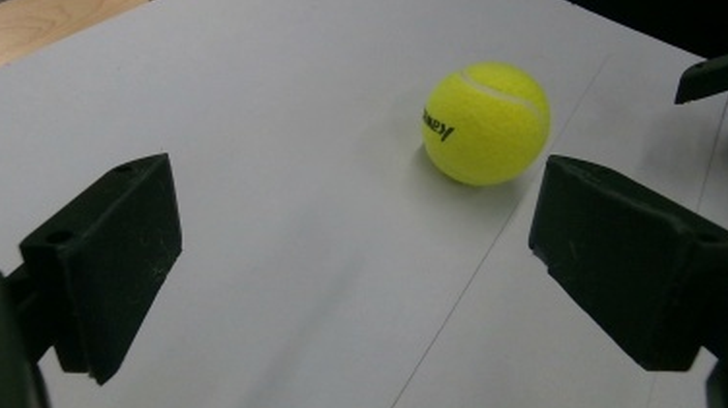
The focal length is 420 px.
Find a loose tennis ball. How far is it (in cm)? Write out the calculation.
Position in the image: (485, 122)
Endpoints: (423, 123), (548, 123)
Apparent span = 548 − 423 = 125 px
Actual span ≈ 6.2 cm
Depth = focal length × actual span / apparent span = 420 × 6.2 / 125 = 20.8 cm
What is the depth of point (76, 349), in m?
0.069
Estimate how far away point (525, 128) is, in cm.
20.4
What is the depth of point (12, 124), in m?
0.236
